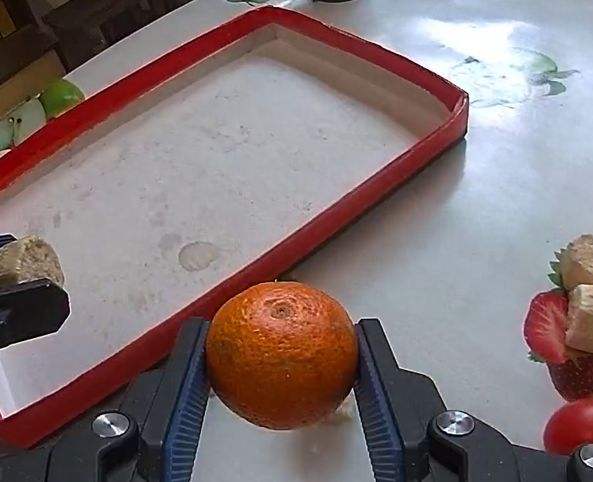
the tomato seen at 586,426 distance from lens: 14.5 centimeters
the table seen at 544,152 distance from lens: 25.8 centimeters
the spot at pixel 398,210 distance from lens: 25.2 centimeters
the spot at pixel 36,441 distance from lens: 19.0 centimeters
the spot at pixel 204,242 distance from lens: 25.8 centimeters
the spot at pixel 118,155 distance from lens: 32.2 centimeters
